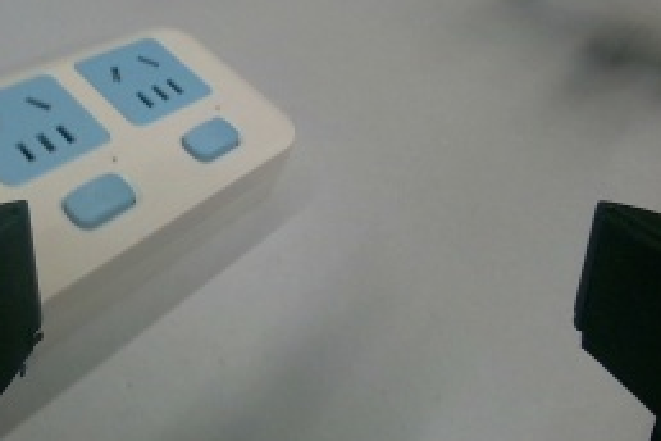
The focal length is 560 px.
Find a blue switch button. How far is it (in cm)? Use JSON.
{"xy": [103, 198], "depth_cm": 15.1}
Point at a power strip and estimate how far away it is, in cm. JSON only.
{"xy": [126, 137], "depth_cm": 16.7}
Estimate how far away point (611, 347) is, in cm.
7.7
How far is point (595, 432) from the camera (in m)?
0.179
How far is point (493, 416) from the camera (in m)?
0.174
